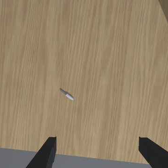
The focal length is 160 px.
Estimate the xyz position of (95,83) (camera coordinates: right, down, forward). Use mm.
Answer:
(28, -2, 394)

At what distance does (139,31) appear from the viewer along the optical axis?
15.56 inches

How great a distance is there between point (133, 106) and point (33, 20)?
32.8 cm

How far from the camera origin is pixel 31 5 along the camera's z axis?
1.211ft

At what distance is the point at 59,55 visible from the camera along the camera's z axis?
1.253 feet

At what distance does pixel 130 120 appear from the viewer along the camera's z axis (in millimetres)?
407

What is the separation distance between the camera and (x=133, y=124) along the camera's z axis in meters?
0.408

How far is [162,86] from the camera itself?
409 millimetres

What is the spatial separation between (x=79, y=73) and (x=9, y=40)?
188 millimetres

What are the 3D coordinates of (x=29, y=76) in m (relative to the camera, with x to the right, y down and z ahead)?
(-0.135, -0.019, 0.379)

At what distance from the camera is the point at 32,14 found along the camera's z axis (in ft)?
1.216

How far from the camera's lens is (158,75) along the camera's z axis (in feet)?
1.331

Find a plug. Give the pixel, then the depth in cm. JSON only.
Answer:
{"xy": [67, 95], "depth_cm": 38.2}
